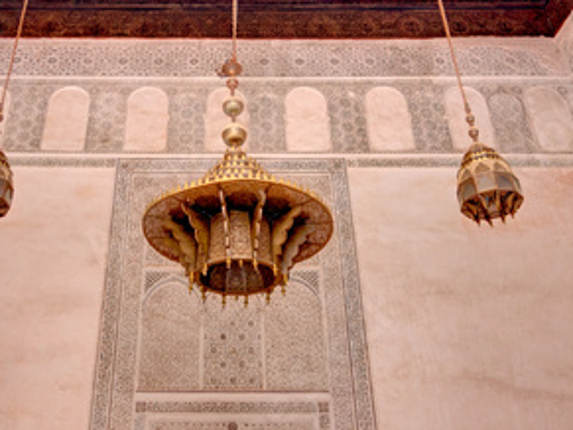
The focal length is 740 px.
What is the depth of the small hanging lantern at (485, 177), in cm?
316.0
